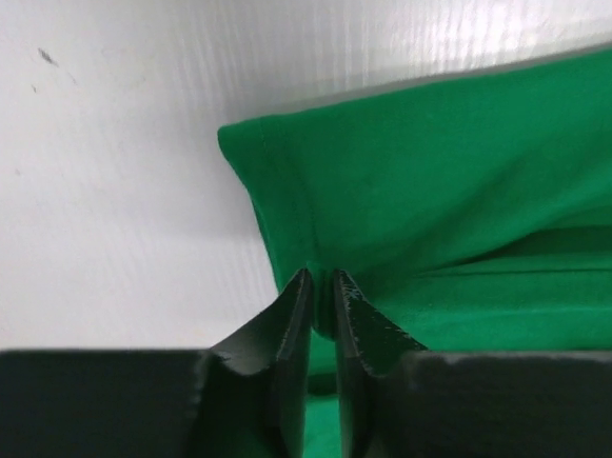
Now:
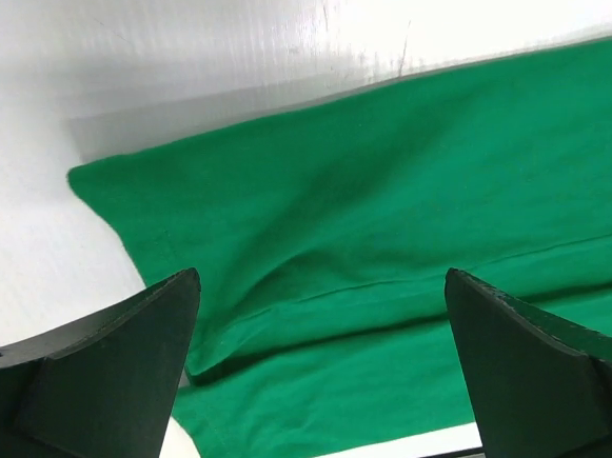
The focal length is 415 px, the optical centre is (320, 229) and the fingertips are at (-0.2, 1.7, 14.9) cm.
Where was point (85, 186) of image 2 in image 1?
[234, 148]
